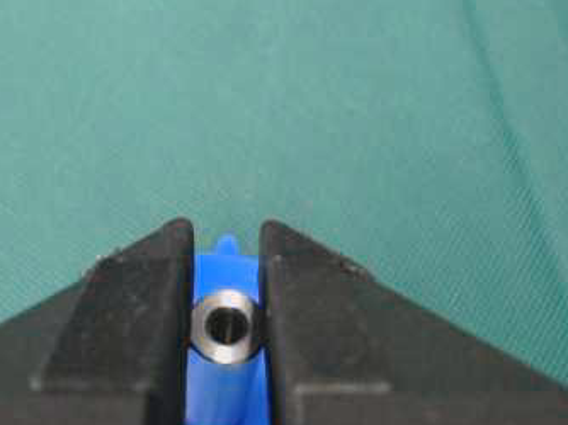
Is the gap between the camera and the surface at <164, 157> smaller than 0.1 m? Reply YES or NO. NO
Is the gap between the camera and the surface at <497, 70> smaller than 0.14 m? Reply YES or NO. NO
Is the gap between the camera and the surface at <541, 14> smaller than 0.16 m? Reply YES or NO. NO
